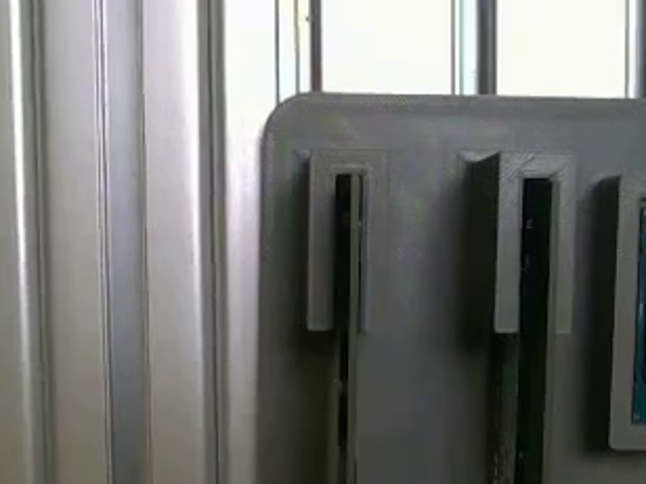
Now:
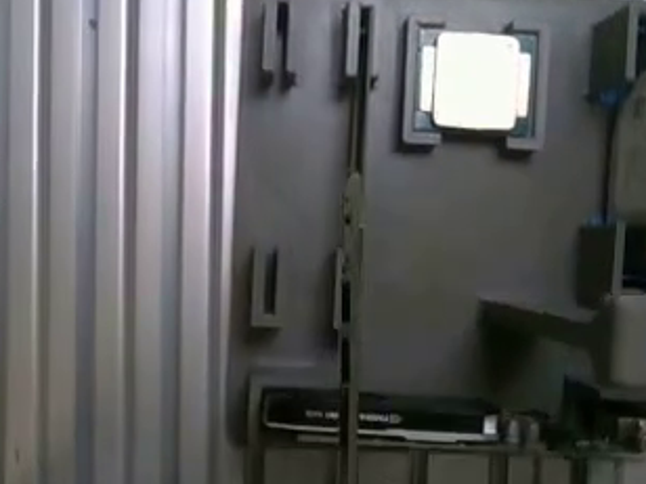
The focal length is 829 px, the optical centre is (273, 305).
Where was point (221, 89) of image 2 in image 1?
[220, 325]
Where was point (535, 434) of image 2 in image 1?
out of view
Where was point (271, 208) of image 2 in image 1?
out of view
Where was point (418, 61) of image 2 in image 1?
[640, 276]
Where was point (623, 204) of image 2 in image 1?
out of view
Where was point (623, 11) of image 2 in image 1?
out of view
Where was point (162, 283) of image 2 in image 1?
out of view
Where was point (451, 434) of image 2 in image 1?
out of view
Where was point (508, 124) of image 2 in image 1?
out of view
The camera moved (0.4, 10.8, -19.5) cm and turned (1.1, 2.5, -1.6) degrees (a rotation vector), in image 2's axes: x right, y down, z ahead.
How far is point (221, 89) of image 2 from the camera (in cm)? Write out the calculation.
In image 1: (220, 325)
Lens distortion: small
Without the rotation = (220, 325) rotated by (-1.1, -2.5, 1.6) degrees = (183, 339)
Parallax in y = 339 - 89 = 250 px
Pixels from centre = 339 - 305 = 34 px
Depth = (focal length * move down - pixels from centre * move ahead) / parallax = (829 * 10.8 - 34 * (-19.5)) / 250 = (8953.2 - (-663)) / 250 = 9616.2 / 250 = 38.5 cm
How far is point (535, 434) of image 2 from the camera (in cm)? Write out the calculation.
In image 1: out of view, so can't triangulate
Estimated depth ~ 31.7 cm
